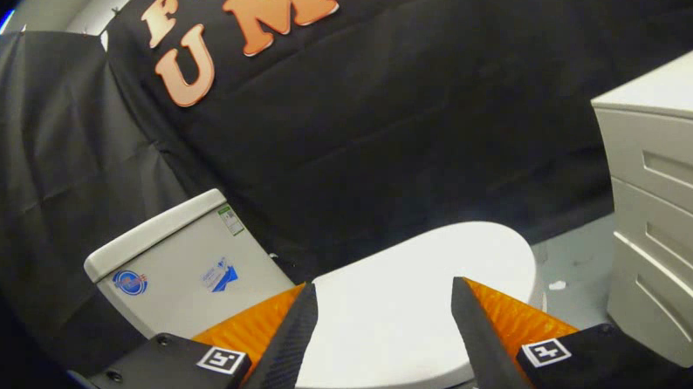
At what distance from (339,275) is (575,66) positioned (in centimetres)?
121.7

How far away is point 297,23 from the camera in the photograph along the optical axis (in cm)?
86.9

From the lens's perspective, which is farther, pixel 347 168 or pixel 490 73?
pixel 347 168

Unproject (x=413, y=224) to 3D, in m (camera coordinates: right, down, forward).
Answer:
(0.288, 0.154, 1.202)

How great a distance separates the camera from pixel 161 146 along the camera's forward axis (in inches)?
46.08

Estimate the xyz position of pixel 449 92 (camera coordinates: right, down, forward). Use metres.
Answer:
(0.370, -0.424, 0.916)

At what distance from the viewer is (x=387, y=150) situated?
106.4 cm

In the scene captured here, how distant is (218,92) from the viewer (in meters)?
1.045

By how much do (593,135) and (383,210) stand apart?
104.3 centimetres

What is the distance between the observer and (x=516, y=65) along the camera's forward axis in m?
0.804

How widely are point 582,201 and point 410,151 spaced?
92.3cm

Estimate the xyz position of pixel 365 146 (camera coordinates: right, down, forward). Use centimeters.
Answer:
(7.1, -21.3, 106.8)

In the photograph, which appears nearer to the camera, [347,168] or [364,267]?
[364,267]

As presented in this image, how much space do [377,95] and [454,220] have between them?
2.252ft

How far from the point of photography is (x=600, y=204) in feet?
3.183

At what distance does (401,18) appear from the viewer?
806 mm

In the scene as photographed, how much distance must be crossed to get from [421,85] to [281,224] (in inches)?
37.12

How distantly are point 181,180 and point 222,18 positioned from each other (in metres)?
0.877

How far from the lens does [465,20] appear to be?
762mm

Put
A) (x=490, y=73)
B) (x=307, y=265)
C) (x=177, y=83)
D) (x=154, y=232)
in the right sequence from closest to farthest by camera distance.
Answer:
1. (x=154, y=232)
2. (x=490, y=73)
3. (x=177, y=83)
4. (x=307, y=265)

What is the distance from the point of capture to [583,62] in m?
0.697

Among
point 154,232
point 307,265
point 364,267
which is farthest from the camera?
point 307,265

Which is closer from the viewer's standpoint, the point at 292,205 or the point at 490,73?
the point at 490,73
